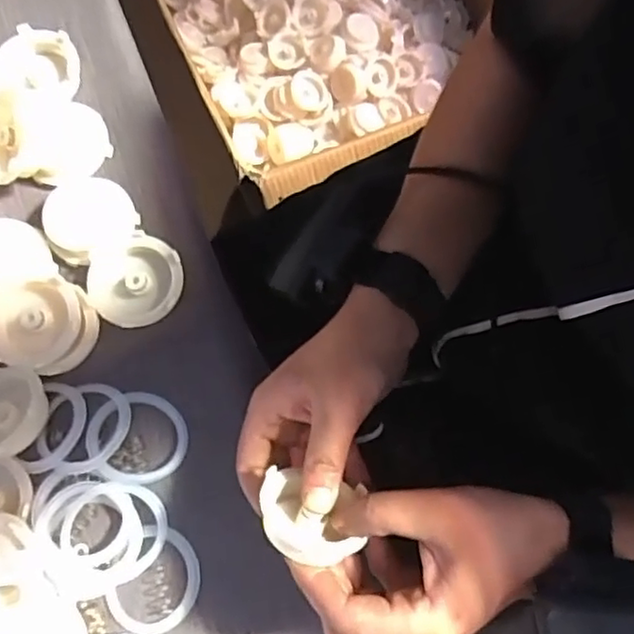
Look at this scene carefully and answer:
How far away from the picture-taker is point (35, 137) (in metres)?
0.395

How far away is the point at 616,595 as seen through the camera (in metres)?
0.258

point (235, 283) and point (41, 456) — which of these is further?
point (235, 283)

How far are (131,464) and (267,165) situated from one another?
1.911 ft

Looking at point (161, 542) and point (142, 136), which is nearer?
point (161, 542)

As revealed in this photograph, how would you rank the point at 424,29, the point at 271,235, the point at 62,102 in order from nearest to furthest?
the point at 62,102, the point at 271,235, the point at 424,29

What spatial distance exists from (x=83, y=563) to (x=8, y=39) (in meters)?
0.323

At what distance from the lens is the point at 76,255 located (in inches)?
15.17

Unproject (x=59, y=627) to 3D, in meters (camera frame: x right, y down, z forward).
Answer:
(-0.135, 0.163, 0.343)

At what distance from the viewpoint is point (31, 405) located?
355 millimetres

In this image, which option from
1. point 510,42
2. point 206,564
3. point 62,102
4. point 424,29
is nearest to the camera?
point 510,42

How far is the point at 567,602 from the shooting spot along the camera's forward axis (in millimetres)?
256

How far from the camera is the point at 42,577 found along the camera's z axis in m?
0.339

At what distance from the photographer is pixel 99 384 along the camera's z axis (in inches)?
14.90

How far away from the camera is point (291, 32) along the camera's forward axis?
34.01 inches

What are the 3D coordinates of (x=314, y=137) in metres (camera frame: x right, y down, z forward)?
(-0.003, -0.248, 0.864)

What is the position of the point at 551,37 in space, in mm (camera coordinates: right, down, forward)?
(116, -138, 302)

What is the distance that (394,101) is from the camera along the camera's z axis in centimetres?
86.2

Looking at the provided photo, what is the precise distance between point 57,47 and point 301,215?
24.3 cm

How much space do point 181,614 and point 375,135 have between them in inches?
21.82

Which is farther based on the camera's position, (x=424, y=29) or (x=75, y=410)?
(x=424, y=29)

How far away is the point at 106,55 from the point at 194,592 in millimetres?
340

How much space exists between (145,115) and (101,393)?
18.2 cm
